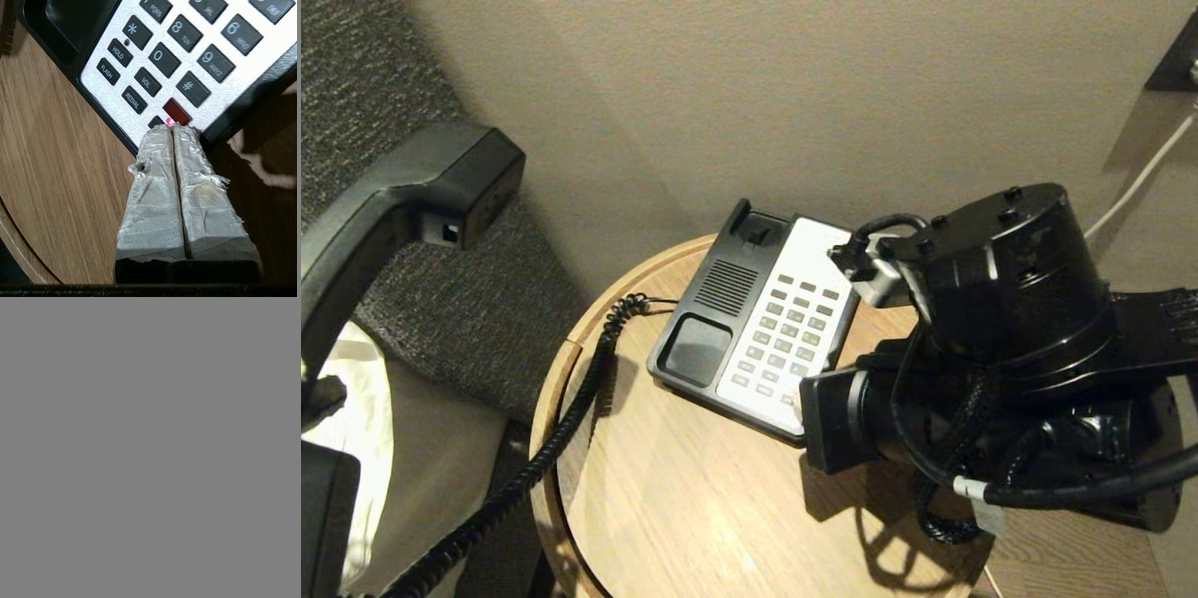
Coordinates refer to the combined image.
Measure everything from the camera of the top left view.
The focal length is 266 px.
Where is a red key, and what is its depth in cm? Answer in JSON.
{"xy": [177, 112], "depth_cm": 13.4}
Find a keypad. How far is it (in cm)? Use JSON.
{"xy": [180, 57], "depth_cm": 12.8}
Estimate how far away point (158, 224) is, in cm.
7.2
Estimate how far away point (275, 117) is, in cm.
14.1
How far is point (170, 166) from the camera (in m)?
0.09
